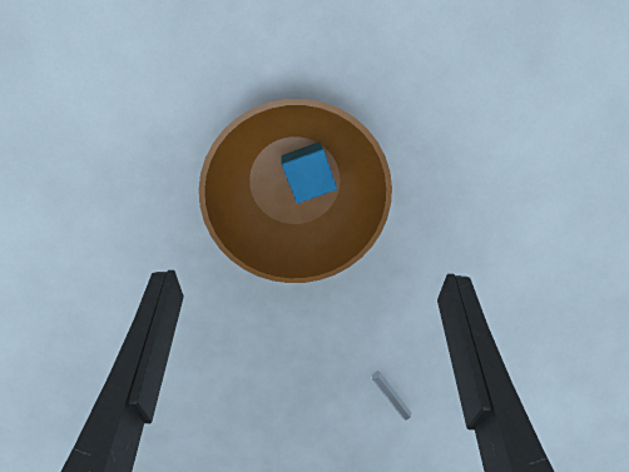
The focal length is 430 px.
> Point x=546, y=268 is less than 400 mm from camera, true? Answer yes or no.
Yes
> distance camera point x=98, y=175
About 24.4 cm from the camera.
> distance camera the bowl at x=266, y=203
Somewhere near 25.2 cm.
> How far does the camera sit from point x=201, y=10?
I'd say 21.4 cm.
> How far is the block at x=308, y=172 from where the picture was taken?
About 22.2 cm from the camera.
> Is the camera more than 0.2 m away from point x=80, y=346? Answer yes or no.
Yes
